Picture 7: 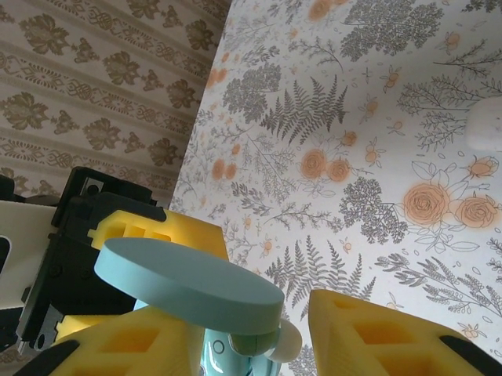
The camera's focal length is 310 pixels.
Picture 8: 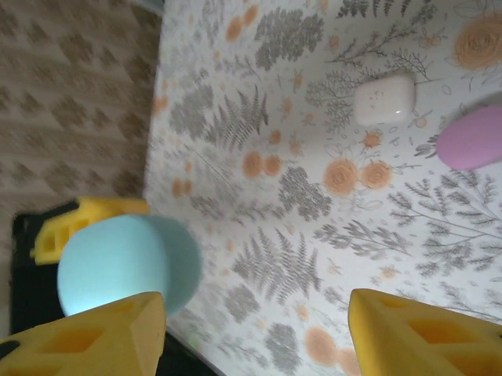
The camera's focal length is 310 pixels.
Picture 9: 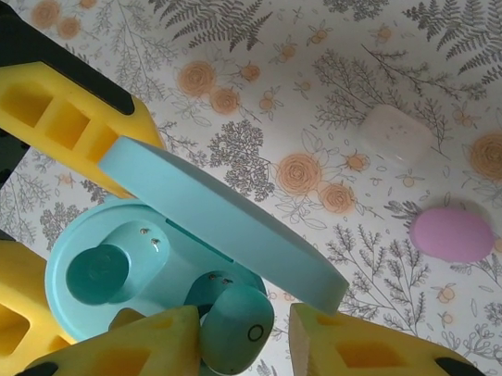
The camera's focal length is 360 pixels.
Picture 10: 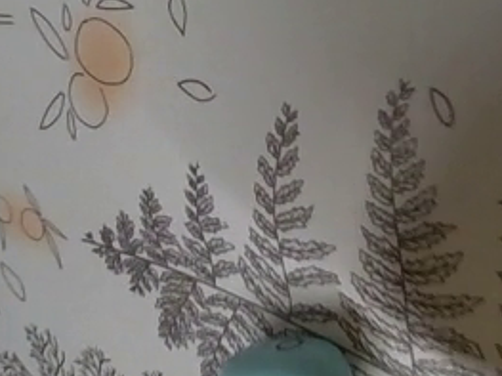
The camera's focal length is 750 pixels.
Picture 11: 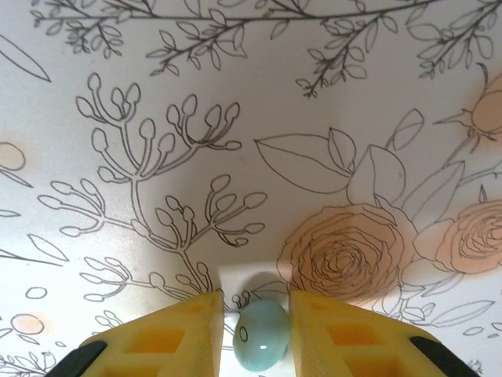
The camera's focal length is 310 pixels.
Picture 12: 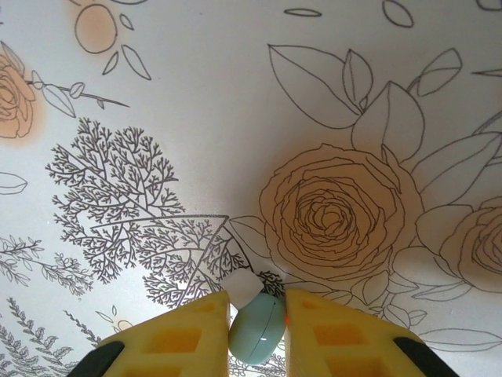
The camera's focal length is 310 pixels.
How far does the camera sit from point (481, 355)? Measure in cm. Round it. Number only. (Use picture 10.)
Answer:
10
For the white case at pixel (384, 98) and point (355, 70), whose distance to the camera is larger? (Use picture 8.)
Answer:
point (355, 70)
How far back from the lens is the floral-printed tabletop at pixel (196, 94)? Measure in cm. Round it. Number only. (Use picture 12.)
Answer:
8
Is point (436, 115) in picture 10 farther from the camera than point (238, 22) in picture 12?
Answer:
Yes.
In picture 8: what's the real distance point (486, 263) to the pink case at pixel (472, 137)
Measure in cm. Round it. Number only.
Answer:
10
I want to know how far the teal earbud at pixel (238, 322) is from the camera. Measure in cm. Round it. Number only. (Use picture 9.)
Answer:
8
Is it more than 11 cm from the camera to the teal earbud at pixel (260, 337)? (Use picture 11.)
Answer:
No.
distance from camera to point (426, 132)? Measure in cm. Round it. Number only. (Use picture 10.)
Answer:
10
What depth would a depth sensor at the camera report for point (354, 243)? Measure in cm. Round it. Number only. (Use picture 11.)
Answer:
9
